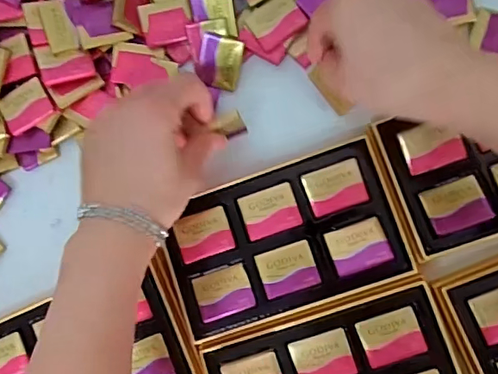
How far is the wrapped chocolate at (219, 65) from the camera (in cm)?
38.7
